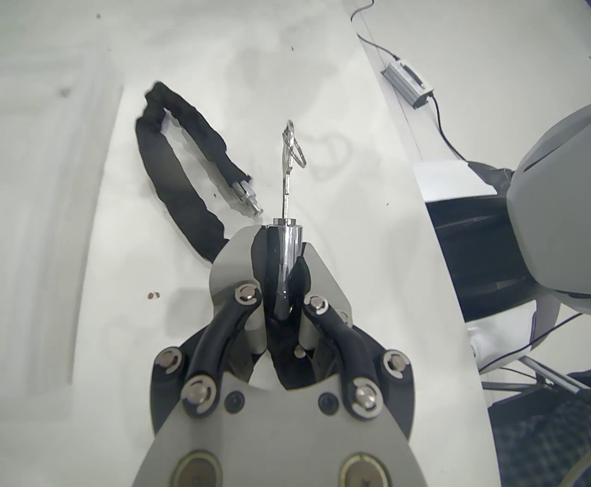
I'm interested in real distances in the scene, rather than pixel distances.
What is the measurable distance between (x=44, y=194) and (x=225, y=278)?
0.618 feet

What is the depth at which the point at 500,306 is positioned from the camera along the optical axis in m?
0.515

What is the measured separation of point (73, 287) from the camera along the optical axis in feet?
0.544

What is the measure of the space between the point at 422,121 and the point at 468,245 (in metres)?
0.916

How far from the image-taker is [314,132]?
0.254 meters

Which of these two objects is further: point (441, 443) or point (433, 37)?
point (433, 37)

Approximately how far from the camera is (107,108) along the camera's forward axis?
0.684 ft

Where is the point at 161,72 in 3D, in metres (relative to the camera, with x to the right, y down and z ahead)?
(-0.142, -0.204, 0.244)

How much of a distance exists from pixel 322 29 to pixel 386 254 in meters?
0.346

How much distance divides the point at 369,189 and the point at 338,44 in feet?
0.787

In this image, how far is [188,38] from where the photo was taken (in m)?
0.265

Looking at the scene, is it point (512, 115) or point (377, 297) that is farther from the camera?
point (512, 115)

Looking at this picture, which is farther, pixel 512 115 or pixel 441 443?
pixel 512 115

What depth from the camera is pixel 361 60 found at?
11.90 inches

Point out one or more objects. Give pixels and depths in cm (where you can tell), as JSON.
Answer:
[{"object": "key", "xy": [286, 184]}, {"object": "cable", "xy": [171, 194]}, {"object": "tabletop", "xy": [369, 230], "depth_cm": 23.0}]

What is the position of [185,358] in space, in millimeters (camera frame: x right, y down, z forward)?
(-31, 36, 70)

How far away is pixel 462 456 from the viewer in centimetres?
18.2

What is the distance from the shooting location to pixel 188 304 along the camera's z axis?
0.185m
